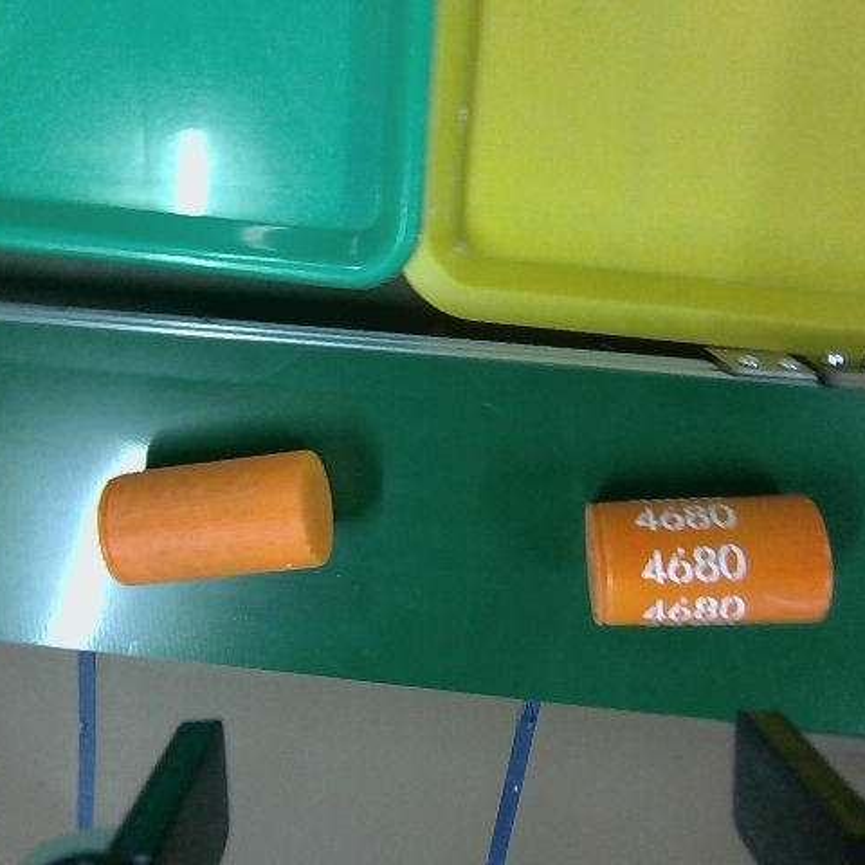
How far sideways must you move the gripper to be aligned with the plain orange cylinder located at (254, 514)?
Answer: Left: 7.2 centimeters.
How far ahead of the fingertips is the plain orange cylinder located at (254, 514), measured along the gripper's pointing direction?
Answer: 15.5 centimeters.
